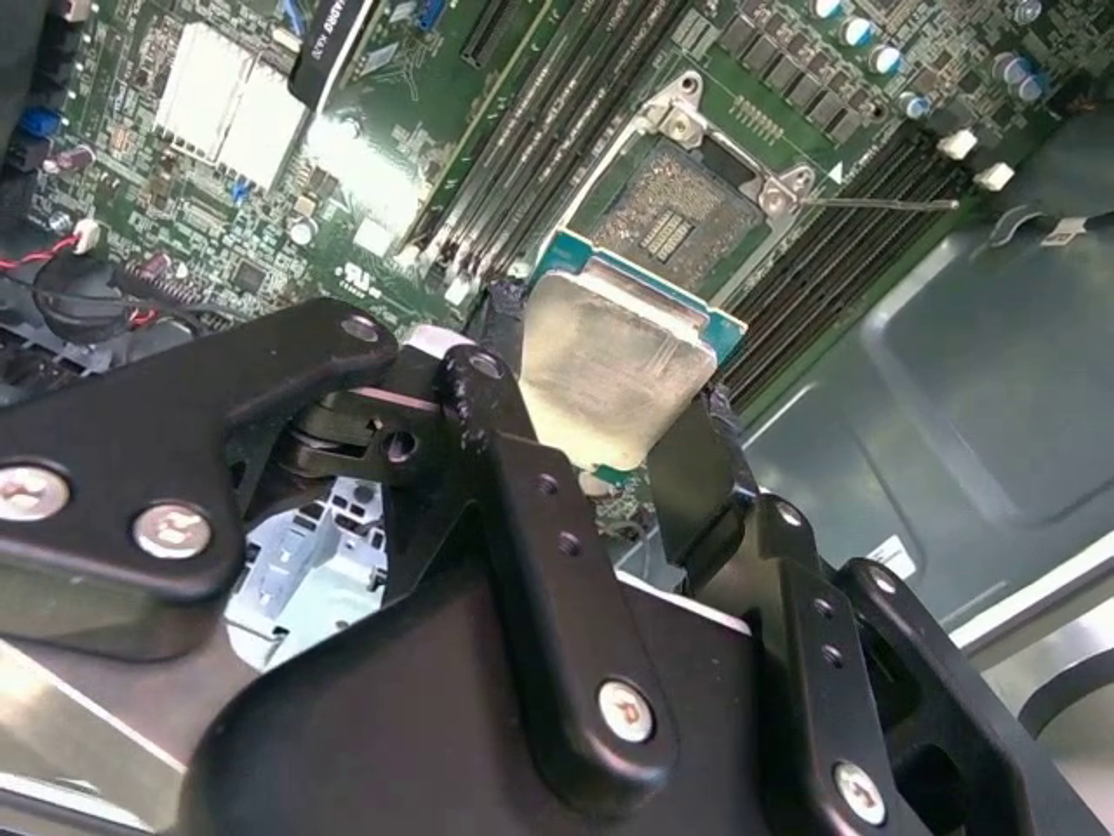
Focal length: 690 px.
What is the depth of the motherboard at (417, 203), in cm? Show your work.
Physical span: about 36.8 cm
Edges: (35, 203), (977, 203)
Apparent span = 977 - 35 = 942 px
Distance from the camera = focal length * physical span / apparent span = 690 * 36.8 / 942 = 27.0 cm
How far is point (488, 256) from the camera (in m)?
0.28
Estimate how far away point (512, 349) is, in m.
0.12
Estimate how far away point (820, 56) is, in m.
0.23
